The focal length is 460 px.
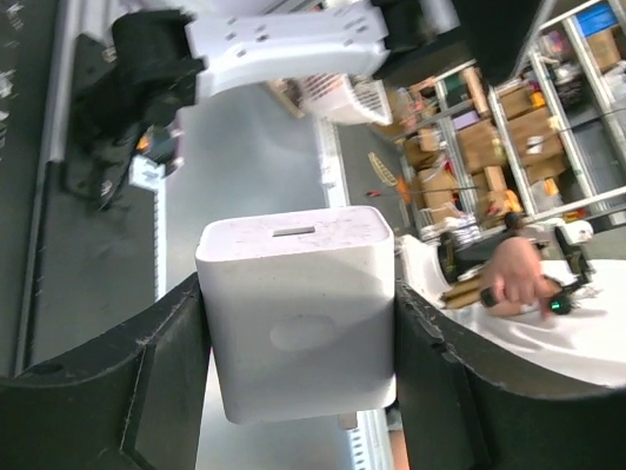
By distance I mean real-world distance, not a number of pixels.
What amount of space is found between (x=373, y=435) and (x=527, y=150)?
10.757 ft

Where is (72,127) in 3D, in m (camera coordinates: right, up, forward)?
(-0.239, 0.107, 0.450)

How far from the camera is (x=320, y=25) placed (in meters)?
0.430

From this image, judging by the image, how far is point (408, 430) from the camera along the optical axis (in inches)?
4.66

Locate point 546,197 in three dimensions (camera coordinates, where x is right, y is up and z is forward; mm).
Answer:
(1694, 274, 3312)

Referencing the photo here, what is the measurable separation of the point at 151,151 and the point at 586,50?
3766 mm

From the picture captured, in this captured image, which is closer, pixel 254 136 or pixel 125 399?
pixel 125 399

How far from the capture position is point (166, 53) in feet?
1.285

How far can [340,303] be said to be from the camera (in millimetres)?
128

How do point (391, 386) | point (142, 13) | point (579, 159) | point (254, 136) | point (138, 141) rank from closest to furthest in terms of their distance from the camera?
point (391, 386) → point (142, 13) → point (138, 141) → point (254, 136) → point (579, 159)

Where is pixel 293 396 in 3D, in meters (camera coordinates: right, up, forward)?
(-0.006, -0.048, 0.138)

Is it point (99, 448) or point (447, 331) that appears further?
point (447, 331)

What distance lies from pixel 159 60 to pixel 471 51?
299 mm

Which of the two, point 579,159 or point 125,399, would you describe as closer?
point 125,399

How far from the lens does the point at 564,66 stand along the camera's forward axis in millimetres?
3431

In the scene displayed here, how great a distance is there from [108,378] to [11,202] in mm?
400

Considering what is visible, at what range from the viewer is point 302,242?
0.410 ft

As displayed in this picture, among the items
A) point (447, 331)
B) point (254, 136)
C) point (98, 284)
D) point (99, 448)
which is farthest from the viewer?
point (254, 136)

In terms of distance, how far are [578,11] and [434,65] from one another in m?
3.745

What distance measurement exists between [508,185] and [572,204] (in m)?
0.451

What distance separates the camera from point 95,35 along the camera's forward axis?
0.519m

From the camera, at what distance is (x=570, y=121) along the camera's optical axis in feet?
11.190

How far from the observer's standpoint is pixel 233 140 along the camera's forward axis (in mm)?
684
